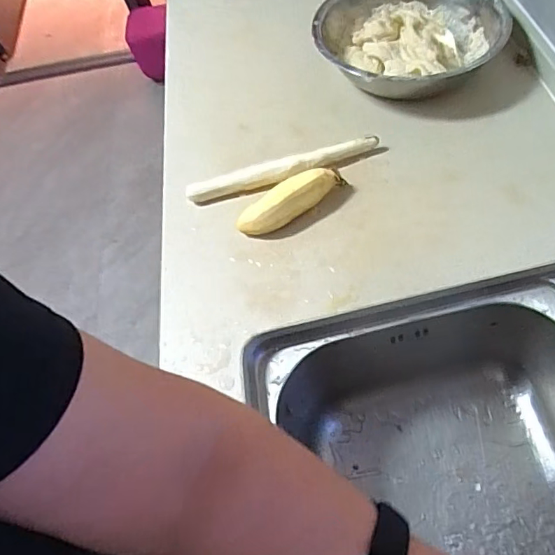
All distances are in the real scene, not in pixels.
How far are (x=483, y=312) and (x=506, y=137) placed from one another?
26.7cm

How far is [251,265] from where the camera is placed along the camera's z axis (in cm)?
61.4

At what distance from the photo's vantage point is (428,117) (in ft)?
2.24

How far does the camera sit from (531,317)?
1.758ft

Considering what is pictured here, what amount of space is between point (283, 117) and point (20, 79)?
2.15 metres

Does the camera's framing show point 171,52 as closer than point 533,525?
No

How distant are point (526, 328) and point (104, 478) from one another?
492 mm

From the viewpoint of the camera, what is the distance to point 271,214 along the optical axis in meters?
0.61

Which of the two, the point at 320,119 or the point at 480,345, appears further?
the point at 320,119

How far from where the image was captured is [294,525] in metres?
0.26

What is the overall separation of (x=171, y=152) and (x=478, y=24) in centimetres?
52.7

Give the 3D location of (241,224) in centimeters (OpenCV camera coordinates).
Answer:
(-4.0, -6.8, 62.5)

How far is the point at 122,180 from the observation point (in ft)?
6.24

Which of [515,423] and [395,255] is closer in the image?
[395,255]

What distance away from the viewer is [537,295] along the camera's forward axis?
20.91 inches

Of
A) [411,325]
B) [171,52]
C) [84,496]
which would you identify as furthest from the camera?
[171,52]

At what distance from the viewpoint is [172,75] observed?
0.87 m

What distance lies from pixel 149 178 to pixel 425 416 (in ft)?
4.80

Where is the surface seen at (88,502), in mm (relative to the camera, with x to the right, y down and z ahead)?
(-77, 95, 232)

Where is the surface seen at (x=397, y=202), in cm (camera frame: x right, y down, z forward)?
(15.9, -10.0, 61.8)

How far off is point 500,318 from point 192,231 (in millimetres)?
406

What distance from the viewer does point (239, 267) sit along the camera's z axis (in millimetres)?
617

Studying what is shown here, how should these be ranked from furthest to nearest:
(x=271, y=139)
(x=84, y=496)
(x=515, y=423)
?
(x=271, y=139), (x=515, y=423), (x=84, y=496)
